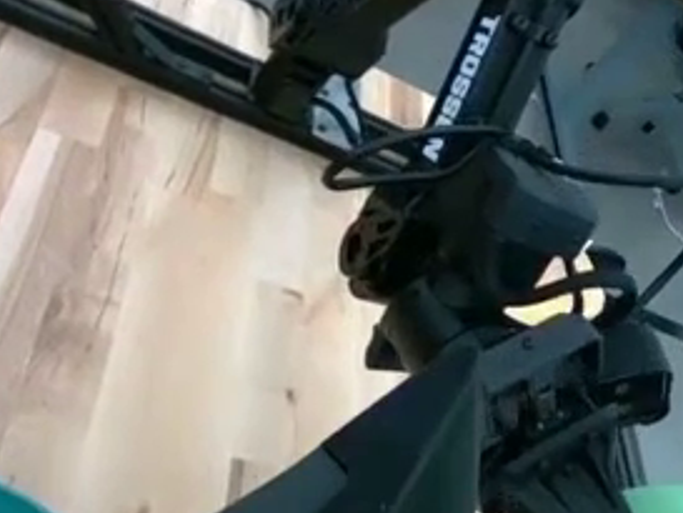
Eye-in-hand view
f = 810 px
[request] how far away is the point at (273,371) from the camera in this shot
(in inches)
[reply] approx. 24.9 inches
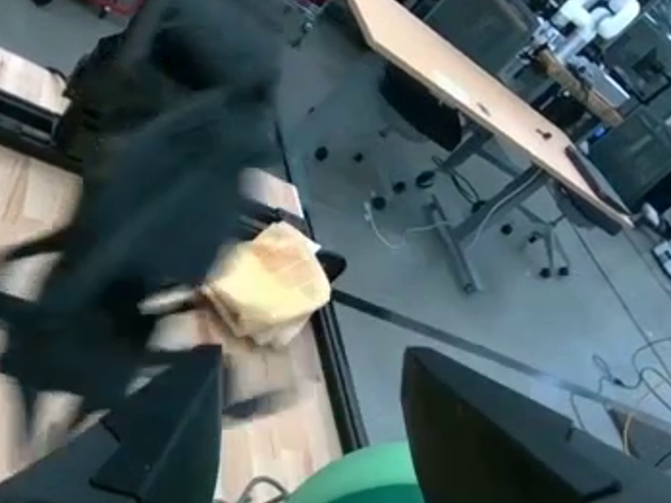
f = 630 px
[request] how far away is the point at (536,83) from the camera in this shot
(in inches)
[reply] approx. 141.0 inches
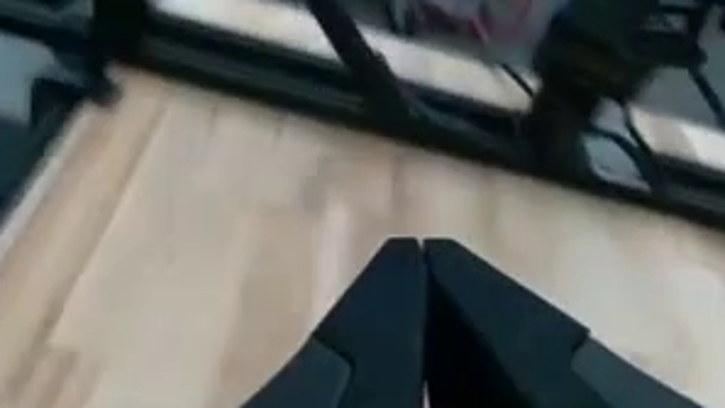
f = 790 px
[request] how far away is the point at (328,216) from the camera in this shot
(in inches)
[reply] approx. 21.4 inches
